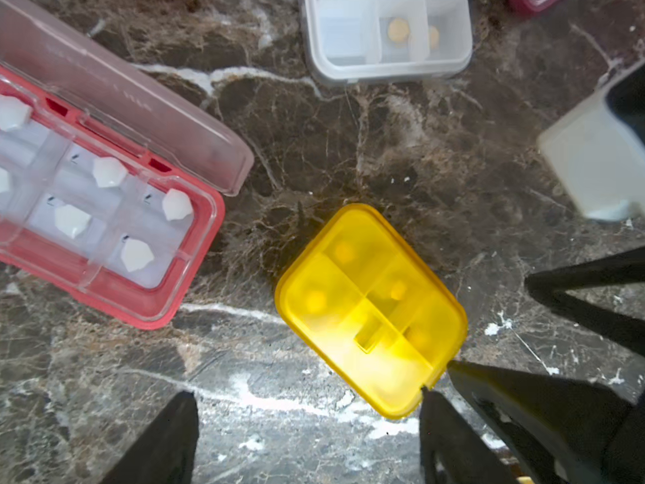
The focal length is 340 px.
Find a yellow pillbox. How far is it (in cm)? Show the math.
Location: (371, 309)
Opposite edges: (308, 244), (441, 375)
Span in the image = sqrt((441 - 308)^2 + (375 - 244)^2) = 187 px
True span ≈ 9.9 cm
Distance from the camera = focal length * true span / span in the image = 340 * 9.9 / 187 = 18.0 cm
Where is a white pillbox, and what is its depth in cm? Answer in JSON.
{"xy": [384, 6], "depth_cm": 17.6}
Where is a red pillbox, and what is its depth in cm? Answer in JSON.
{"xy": [53, 212], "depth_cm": 15.1}
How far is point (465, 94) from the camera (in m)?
0.205
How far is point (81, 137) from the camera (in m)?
0.147
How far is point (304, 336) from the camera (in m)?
0.166
